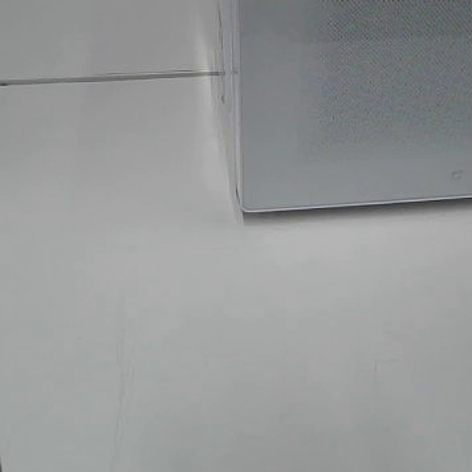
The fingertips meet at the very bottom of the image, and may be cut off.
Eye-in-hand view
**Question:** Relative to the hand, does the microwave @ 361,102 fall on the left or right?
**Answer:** Right

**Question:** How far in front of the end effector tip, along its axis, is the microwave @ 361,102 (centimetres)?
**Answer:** Around 36.2 centimetres

